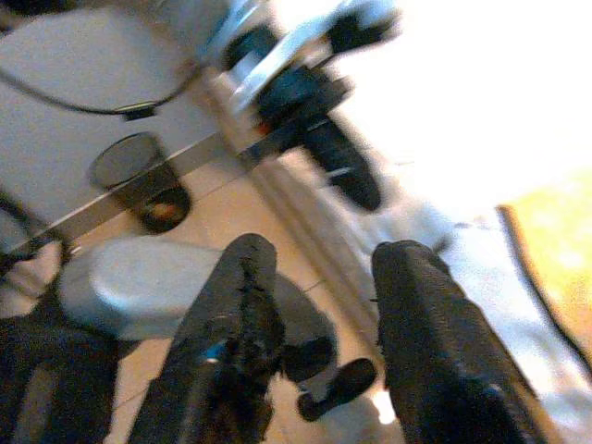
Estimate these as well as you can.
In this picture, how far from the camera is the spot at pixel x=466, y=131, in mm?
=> Looks like 331 mm.
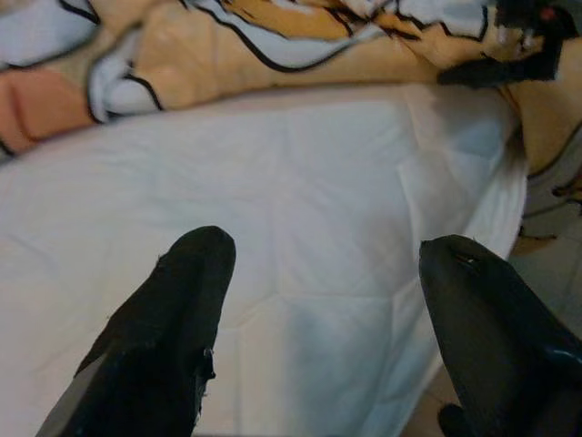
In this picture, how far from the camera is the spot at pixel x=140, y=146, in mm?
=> Looks like 339 mm.
